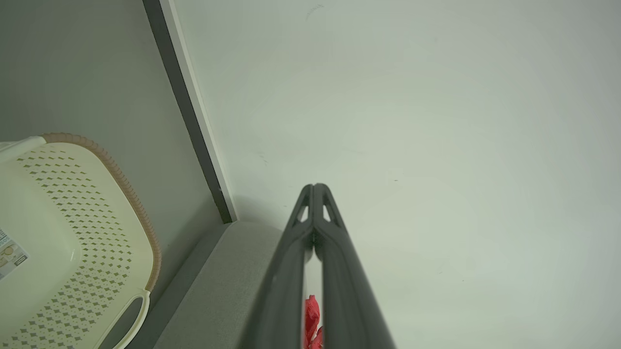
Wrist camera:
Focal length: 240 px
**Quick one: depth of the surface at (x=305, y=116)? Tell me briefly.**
The camera is 53.4 cm from the surface at (x=305, y=116).

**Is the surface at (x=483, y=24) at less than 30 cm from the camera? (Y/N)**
N.

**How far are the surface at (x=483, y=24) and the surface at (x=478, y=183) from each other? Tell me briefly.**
The distance is about 31.2 cm.

